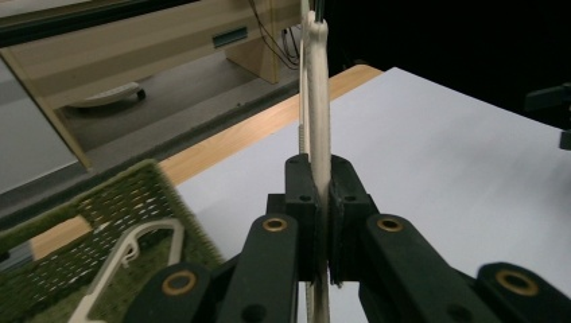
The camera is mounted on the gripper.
[request] how far away is the point at 463,189 from the camera in this shot
Tell me briefly.
[reply] It's roughly 0.443 m from the lens.
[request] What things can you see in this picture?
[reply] I can see a black gripper holding a pale upright item, a green woven basket with a few things in it, a white tabletop, and some dark cables.
[request] Farther one, the point at 197,168 or the point at 61,131? Tell me briefly.
[reply] The point at 61,131 lies farther out.
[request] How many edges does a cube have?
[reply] A cube has twelve edges.
[request] Okay, how far behind the point at 298,207 does the basket at 142,193 sit? Tell me briefly.
[reply] Just about 0.269 m.
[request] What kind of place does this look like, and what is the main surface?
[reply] It looks like an indoor workspace with a white-topped table that has a wooden edge.
[request] In terms of distance from the camera, does the point at 97,222 exceed the point at 458,241?
[reply] No
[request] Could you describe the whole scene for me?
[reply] A black gripper with brass-coloured fittings is holding a slim, pale item upright over a white table. A green woven basket sits at the lower left with a white plastic item and a tan piece inside. Behind the table are light wooden furniture, a grey floor and some cables, while the upper right is very dark.
